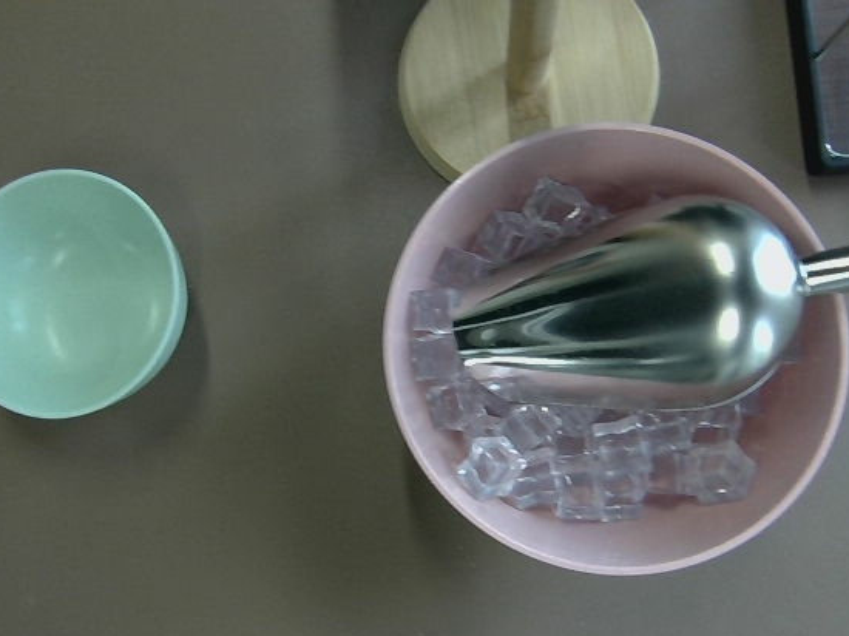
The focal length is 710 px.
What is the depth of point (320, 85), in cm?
44.1
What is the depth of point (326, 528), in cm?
41.6
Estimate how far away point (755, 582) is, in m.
0.394
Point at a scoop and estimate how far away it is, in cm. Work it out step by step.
Pixel: (670, 309)
Endpoints: (674, 199), (674, 408)
Span in pixels = 408 − 199 = 209 px
True span ≈ 9.3 cm
Distance from the camera = focal length × true span ÷ span in pixels = 710 × 9.3 ÷ 209 = 31.6 cm
